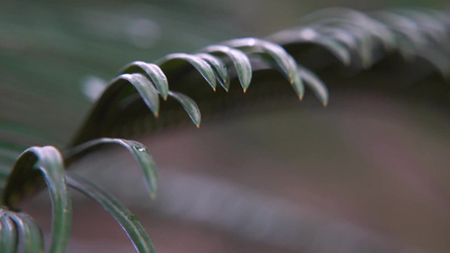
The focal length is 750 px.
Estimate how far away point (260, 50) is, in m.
0.44
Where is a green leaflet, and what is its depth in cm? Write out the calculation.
Position in the image: (132, 150)
Edges: (66, 151), (157, 169)
Size in the image = sqrt((157 - 66)**2 + (169 - 151)**2) = 93 px
Real size ~ 4.2 cm
Depth = focal length * real size / size in the image = 750 * 4.2 / 93 = 33.9 cm
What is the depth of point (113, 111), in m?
0.42
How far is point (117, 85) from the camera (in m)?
0.39
